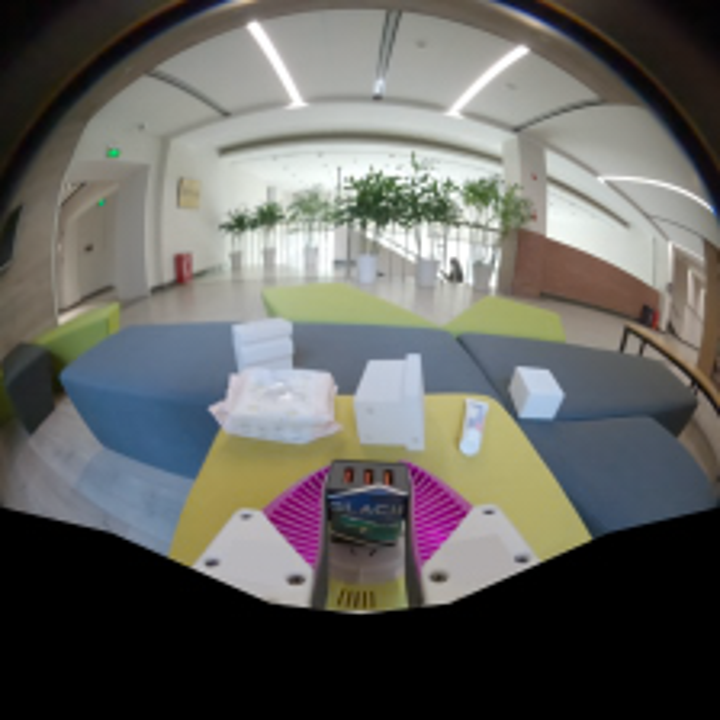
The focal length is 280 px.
For this photo, is point (413, 123) or point (261, 197) closer to the camera?
point (413, 123)
How much distance separates the camera from point (387, 136) (feet)? Roughly is fine.
15
Point (384, 197) — depth (feet)? Roughly is fine.
11
